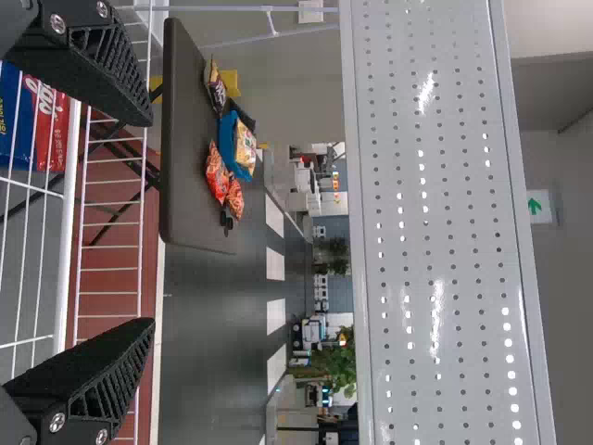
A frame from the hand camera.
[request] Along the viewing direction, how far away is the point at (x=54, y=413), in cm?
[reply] I'd say 9.2 cm.
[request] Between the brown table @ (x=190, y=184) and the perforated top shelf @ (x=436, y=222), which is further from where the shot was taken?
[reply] I'd go with the brown table.
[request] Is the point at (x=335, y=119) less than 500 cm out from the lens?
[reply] Yes.
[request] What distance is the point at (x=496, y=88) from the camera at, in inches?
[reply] About 16.2 in.
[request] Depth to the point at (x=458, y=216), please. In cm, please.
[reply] It's about 39.2 cm away.
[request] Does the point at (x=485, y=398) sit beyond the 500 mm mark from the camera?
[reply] No.
